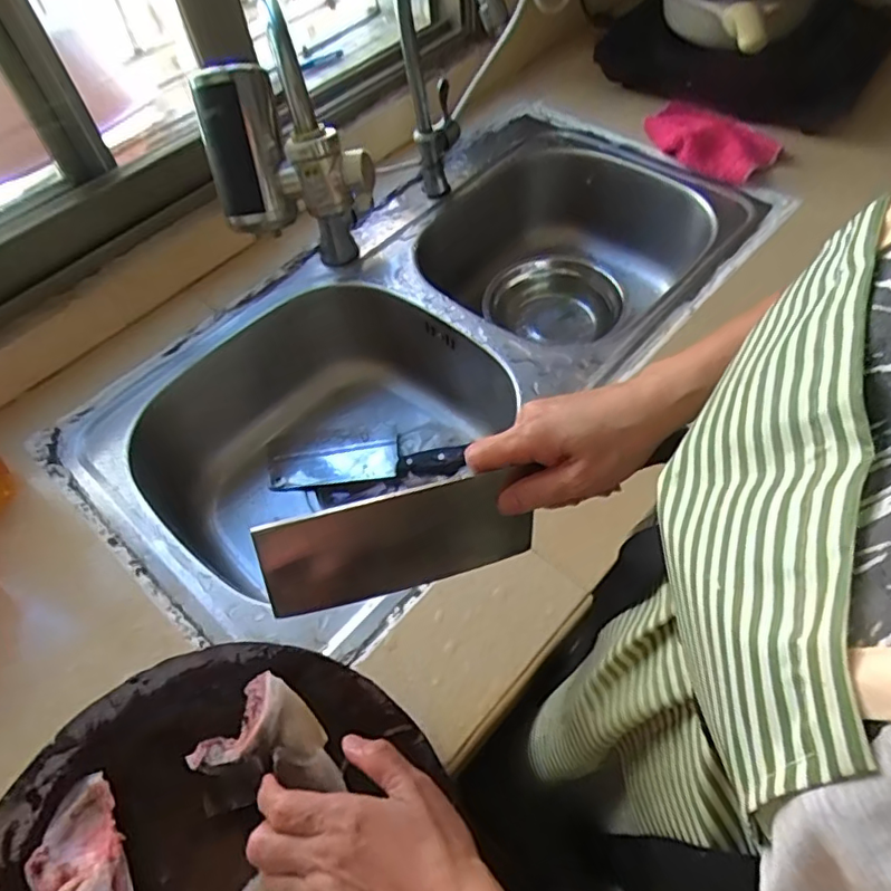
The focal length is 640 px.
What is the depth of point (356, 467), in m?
0.77
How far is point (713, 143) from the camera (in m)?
0.80
